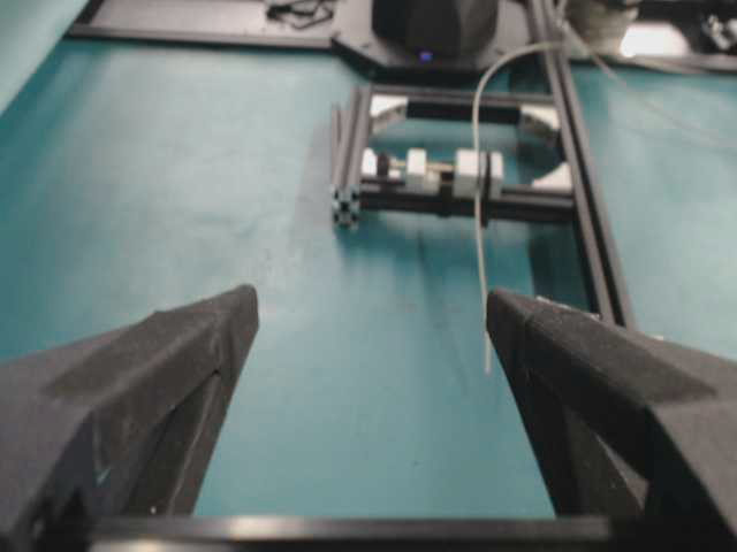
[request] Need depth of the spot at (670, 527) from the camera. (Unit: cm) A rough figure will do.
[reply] 9 centimeters
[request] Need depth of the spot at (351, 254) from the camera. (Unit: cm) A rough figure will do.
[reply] 51 centimeters
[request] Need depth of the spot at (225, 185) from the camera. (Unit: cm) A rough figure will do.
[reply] 57 centimeters
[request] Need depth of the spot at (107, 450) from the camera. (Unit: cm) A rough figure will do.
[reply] 9 centimeters
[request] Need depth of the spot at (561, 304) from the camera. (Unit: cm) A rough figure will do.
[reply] 48 centimeters
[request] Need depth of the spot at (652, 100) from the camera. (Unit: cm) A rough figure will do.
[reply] 68 centimeters
